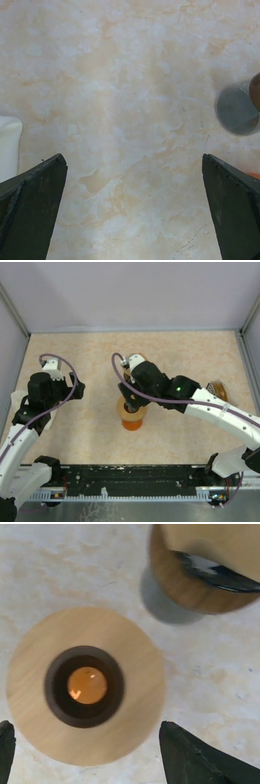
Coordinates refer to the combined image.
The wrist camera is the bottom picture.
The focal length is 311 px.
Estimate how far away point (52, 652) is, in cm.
23.1
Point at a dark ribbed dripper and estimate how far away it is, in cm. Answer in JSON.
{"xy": [216, 570], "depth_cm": 16.1}
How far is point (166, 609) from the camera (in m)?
0.364
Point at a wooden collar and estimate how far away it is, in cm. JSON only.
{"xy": [177, 581], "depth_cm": 22.3}
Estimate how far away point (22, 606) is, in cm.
37.3
